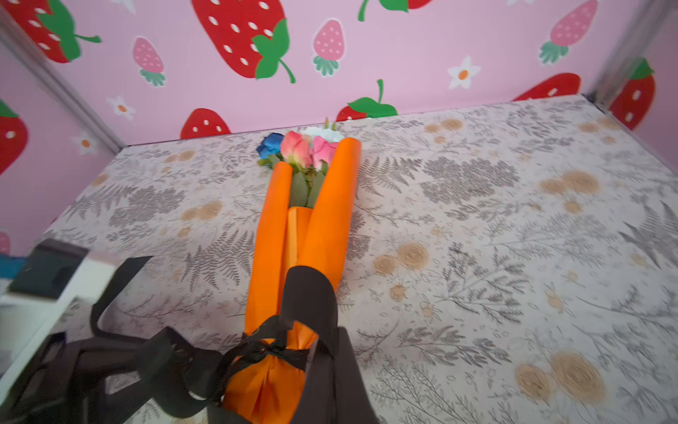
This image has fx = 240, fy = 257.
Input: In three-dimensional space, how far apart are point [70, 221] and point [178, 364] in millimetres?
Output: 523
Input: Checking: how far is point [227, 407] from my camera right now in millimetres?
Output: 217
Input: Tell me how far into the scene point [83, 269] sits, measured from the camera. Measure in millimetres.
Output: 169
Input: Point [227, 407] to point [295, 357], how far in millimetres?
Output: 70
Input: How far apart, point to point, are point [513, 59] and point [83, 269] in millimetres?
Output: 694
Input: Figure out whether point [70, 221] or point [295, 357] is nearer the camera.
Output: point [295, 357]
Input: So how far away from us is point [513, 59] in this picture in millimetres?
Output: 474
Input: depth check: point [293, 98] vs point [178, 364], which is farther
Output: point [293, 98]
